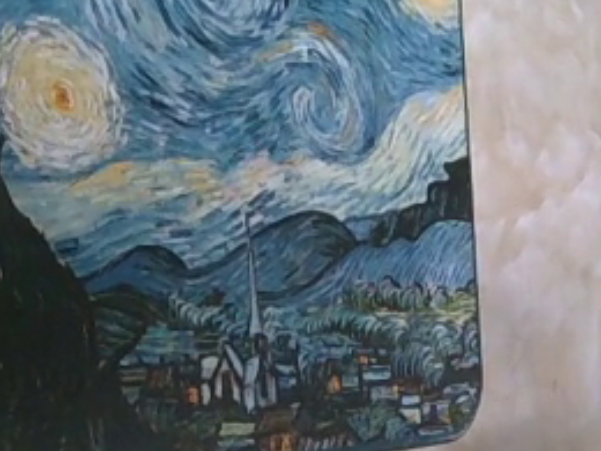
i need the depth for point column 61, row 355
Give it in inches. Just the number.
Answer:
5.1
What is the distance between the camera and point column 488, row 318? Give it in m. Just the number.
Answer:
0.358
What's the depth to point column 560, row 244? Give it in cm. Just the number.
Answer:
40.8
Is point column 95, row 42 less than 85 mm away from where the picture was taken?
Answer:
nope
